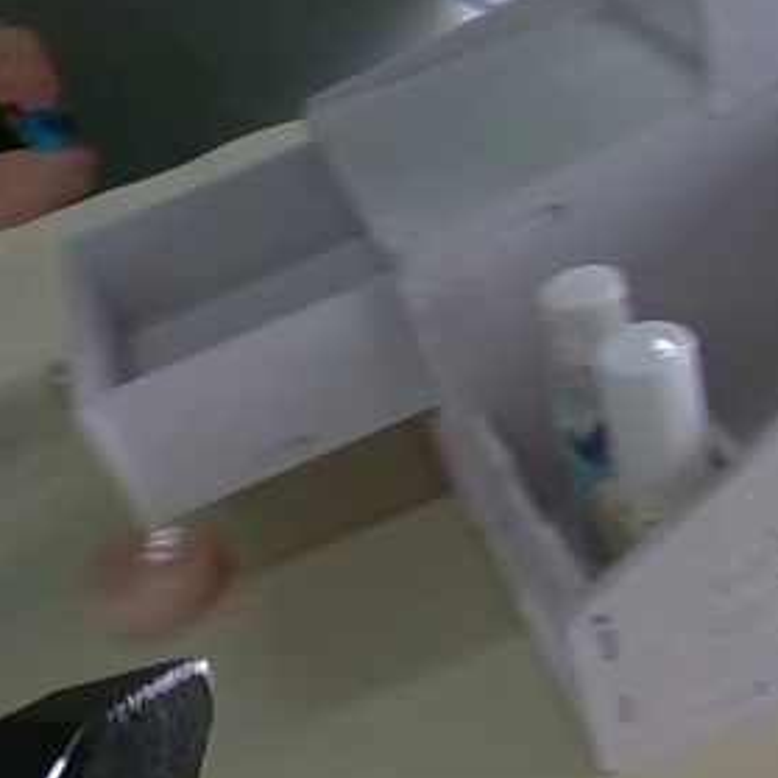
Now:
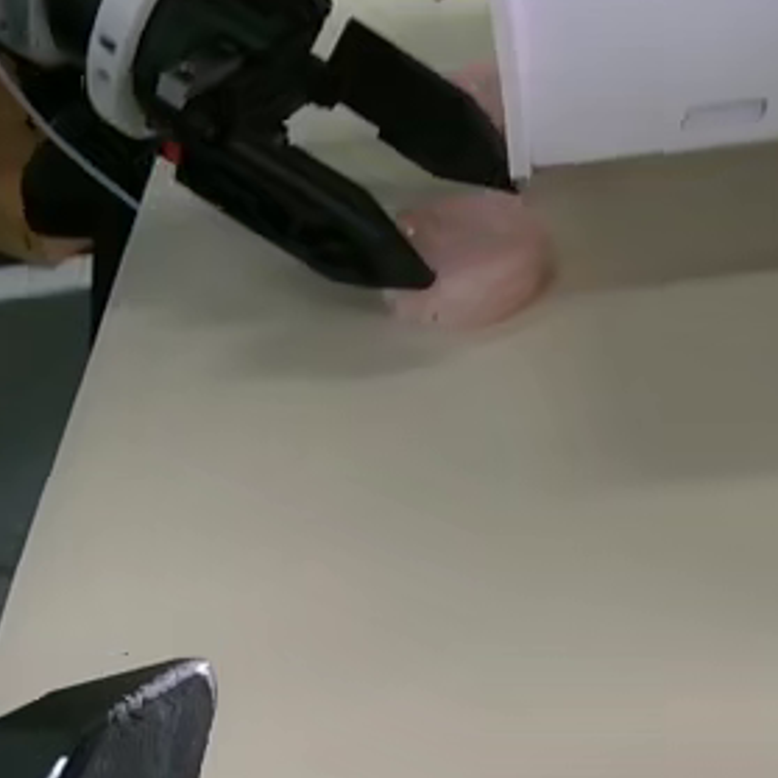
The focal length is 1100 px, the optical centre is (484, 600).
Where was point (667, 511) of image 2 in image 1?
[335, 733]
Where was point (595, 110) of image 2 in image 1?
[192, 474]
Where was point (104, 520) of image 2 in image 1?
out of view
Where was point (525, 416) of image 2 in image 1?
[224, 688]
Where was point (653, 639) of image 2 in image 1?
out of view
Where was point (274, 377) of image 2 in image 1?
hidden
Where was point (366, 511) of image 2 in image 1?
out of view
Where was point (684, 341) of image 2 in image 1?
[333, 593]
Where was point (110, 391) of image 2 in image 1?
out of view
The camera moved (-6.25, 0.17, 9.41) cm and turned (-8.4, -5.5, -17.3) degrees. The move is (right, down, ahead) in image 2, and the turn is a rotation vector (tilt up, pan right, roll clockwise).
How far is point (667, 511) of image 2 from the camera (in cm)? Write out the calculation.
In image 1: (335, 733)
Lens distortion: small
With the camera's turn undone = (335, 733) rotated by (8.4, 5.5, 17.3) degrees = (432, 539)
Disparity in x = 432 - 667 = -235 px
Pixels from centre = 432 - 484 = -52 px
Depth = (focal length × move right - pixels from centre × move ahead) / disparity = (1100 × (-6.25) - (-52) × 9.41) / (-235) = (-6875 - (-489.32)) / (-235) = -6385.68 / (-235) = 27.2 cm
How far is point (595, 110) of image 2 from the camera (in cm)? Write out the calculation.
In image 1: (192, 474)
Lens distortion: small
With the camera's turn undone = (192, 474) rotated by (8.4, 5.5, 17.3) degrees = (369, 245)
Disparity in x = 369 - 595 = -226 px
Pixels from centre = 369 - 484 = -115 px
Depth = (focal length × move right - pixels from centre × move ahead) / disparity = (1100 × (-6.25) - (-115) × 9.41) / (-226) = (-6875 - (-1082.15)) / (-226) = -5792.85 / (-226) = 25.6 cm
